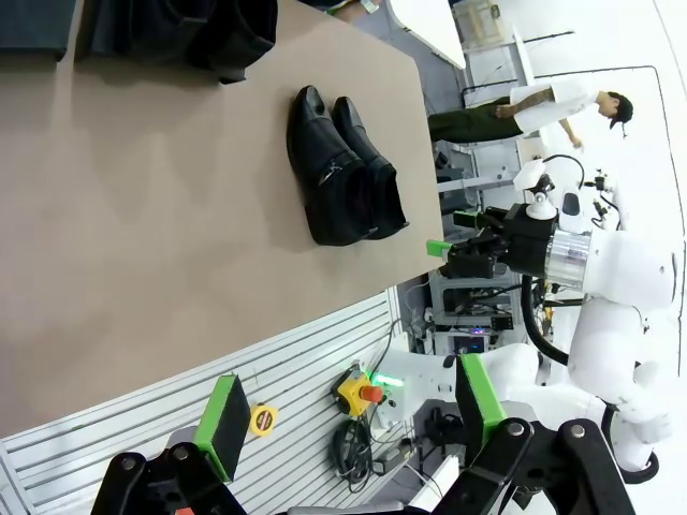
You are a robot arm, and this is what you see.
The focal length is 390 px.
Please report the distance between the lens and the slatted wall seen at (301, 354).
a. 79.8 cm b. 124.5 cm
a

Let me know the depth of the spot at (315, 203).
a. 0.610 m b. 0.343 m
a

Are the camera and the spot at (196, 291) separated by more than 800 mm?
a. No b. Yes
a

